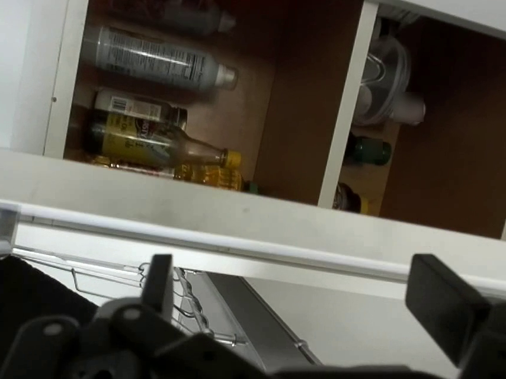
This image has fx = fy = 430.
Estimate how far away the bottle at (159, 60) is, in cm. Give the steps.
Real span ~ 5.1 cm
Endpoints: (154, 81), (164, 42)
Apparent span = sqrt((164 - 154)**2 + (81 - 42)**2) = 40 px
Depth = focal length * real span / apparent span = 430 * 5.1 / 40 = 54.8 cm
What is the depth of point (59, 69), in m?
0.422
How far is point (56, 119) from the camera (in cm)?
42.8
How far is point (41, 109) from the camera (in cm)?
42.4
